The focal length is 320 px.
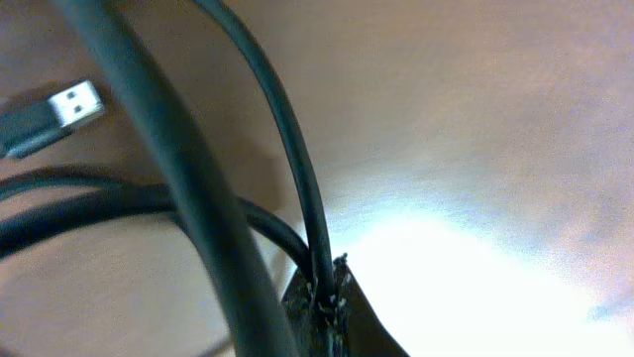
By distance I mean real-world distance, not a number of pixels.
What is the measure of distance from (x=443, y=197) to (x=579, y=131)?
0.064 meters

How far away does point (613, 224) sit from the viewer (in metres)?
0.143

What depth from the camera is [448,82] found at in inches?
4.88

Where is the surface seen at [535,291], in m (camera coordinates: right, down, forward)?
(0.101, 0.052, 0.145)

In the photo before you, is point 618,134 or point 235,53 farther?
point 618,134

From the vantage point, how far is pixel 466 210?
134mm

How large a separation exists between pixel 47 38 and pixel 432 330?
7.38 inches

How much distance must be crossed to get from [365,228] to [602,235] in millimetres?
110

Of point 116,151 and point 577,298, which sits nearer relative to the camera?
point 116,151

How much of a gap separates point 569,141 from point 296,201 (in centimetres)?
11.7

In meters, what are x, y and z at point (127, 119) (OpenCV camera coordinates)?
(-0.067, -0.021, 0.114)

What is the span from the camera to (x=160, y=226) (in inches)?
4.83

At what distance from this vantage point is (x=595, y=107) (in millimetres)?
132

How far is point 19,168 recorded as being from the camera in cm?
11.4

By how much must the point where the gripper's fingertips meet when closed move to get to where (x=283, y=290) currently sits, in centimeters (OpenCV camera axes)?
(-1.2, 1.1, 3.6)

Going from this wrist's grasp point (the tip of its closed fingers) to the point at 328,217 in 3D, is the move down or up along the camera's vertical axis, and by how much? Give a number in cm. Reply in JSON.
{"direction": "up", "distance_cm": 1.9}

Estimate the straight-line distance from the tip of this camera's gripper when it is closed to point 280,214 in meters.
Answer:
0.040

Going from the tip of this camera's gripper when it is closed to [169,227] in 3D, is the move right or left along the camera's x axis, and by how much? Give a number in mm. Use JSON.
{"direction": "left", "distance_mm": 55}

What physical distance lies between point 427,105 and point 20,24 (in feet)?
0.475

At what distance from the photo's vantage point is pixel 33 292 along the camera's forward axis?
12.3 cm

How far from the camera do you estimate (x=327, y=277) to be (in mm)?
83

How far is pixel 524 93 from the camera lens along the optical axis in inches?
5.03

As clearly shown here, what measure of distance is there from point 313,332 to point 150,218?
3.49 inches

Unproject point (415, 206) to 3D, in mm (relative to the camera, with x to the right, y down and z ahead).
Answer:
(42, 12, 132)
